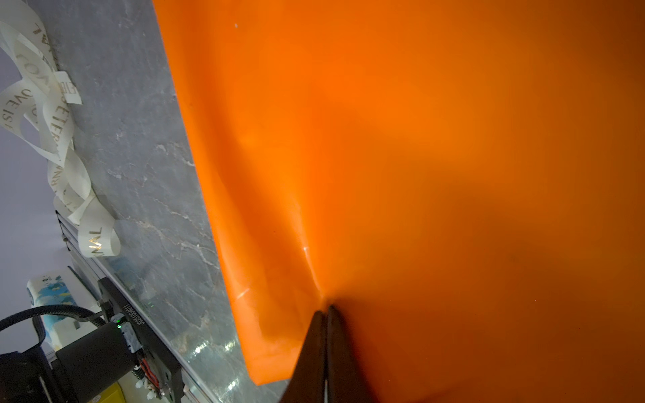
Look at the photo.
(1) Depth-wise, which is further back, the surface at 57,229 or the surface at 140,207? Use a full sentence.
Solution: Depth comparison of the surface at 57,229 and the surface at 140,207: the farther is the surface at 57,229.
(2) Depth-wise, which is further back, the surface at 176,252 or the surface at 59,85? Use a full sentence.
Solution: Depth comparison of the surface at 176,252 and the surface at 59,85: the farther is the surface at 59,85.
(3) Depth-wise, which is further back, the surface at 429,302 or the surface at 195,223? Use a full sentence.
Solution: Depth comparison of the surface at 429,302 and the surface at 195,223: the farther is the surface at 195,223.
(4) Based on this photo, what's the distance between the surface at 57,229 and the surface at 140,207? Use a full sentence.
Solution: distance from the surface at 57,229 to the surface at 140,207 is roughly 44.4 centimeters
